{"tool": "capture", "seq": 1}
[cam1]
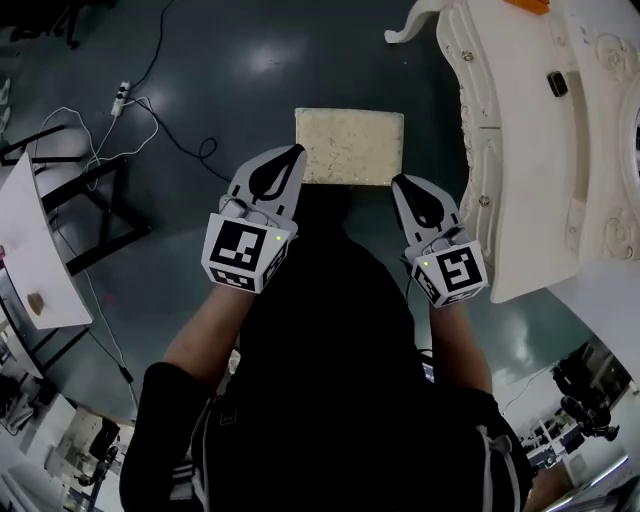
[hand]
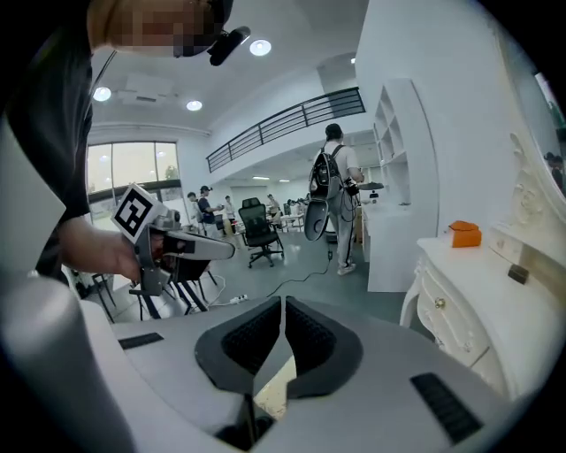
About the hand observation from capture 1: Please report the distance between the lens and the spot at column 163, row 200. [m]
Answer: 3.36 m.
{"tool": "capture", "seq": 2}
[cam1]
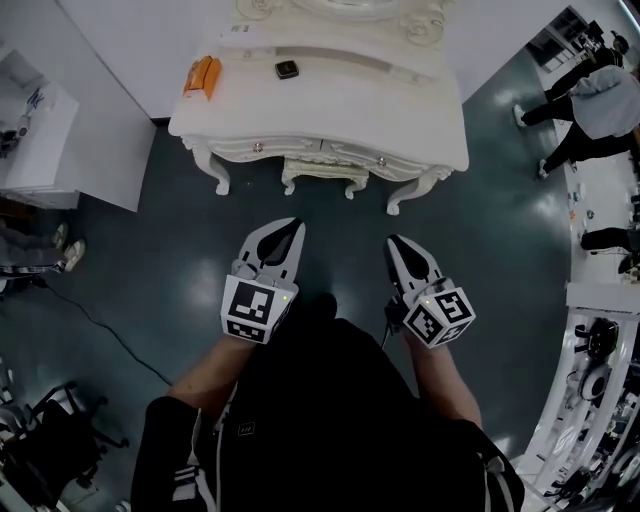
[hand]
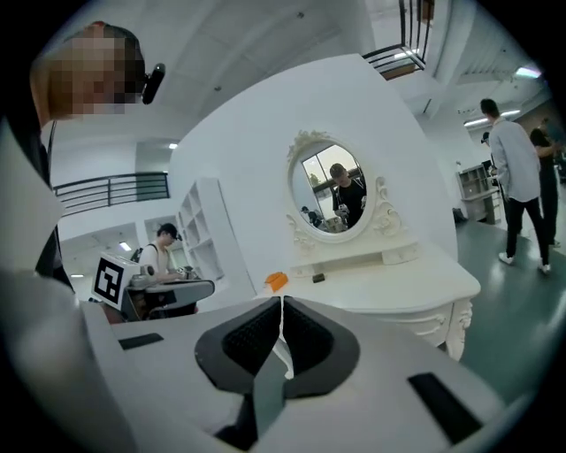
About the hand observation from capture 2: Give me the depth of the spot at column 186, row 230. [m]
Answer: 1.49 m.
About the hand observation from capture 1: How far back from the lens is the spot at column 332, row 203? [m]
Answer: 1.31 m.
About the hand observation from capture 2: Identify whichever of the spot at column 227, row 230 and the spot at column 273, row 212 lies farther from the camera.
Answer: The spot at column 227, row 230.
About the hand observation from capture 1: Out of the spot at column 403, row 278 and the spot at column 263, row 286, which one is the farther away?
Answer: The spot at column 263, row 286.
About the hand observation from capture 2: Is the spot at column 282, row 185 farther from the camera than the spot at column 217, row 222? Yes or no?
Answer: No.
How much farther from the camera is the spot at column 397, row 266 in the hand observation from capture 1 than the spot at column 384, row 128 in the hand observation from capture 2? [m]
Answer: 0.45 m.
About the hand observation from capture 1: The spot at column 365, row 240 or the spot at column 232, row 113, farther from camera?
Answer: The spot at column 232, row 113.
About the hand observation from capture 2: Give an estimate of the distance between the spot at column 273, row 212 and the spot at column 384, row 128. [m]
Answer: 0.89 m.
